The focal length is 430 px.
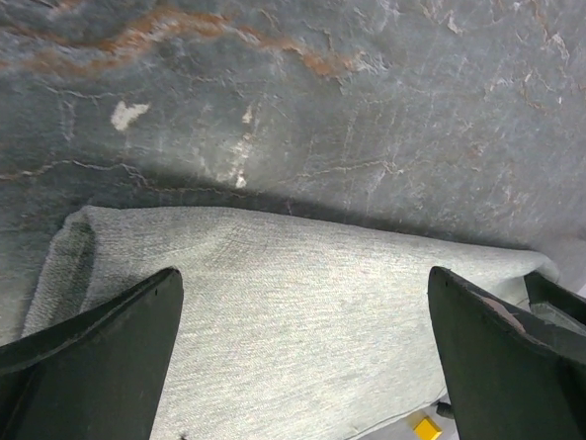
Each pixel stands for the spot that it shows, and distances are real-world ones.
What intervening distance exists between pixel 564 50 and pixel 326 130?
0.565 feet

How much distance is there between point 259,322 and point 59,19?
154mm

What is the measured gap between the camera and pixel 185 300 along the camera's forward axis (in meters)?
0.172

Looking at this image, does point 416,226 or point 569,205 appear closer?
point 416,226

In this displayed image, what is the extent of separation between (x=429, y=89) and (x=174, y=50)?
4.62 inches

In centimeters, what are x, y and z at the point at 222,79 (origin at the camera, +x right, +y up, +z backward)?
(-2.1, 4.2, -12.8)

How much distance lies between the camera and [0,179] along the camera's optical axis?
11.0 centimetres

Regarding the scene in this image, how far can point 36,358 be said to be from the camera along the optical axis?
0.245 ft

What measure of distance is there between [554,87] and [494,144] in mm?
54

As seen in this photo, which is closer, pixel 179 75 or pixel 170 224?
pixel 179 75

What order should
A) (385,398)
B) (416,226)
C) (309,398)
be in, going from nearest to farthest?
(416,226) < (309,398) < (385,398)

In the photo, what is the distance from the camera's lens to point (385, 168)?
20.1 centimetres

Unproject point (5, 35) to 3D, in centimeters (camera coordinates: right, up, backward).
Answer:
(-6.2, 4.0, -9.4)

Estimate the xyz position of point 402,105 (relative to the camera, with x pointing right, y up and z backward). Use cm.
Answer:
(4.7, 4.9, -18.2)

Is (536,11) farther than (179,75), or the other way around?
(536,11)

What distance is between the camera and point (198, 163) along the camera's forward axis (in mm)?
141

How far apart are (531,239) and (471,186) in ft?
0.629

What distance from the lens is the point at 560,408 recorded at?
68 millimetres

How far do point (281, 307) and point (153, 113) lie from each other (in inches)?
4.88

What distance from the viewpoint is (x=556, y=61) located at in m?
0.239

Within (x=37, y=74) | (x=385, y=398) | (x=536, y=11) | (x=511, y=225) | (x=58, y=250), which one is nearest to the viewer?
(x=37, y=74)

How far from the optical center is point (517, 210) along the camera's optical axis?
13.33 inches

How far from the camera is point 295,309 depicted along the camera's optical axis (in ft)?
0.741
